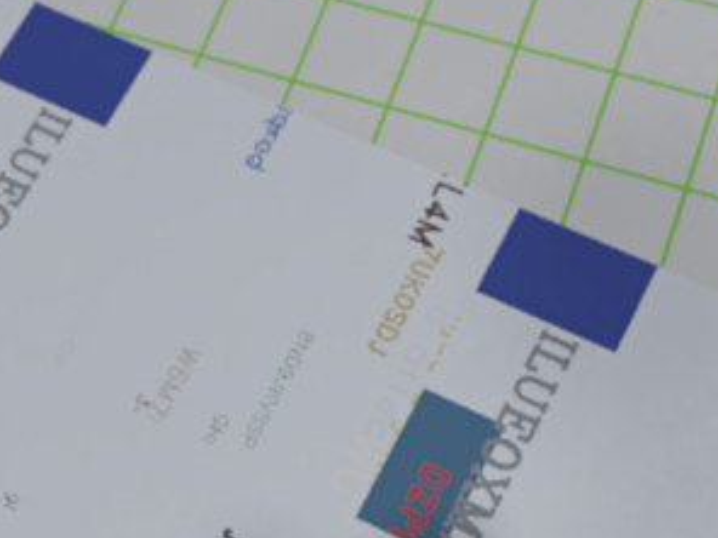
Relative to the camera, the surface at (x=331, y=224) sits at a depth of 0.22 metres.
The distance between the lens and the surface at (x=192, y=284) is 0.22 metres.
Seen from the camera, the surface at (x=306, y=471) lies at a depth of 0.20 metres.
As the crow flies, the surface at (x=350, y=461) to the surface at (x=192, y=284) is 0.04 metres.
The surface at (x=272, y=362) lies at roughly 0.21 metres from the camera.
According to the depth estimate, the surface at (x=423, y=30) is 0.23 metres from the camera.
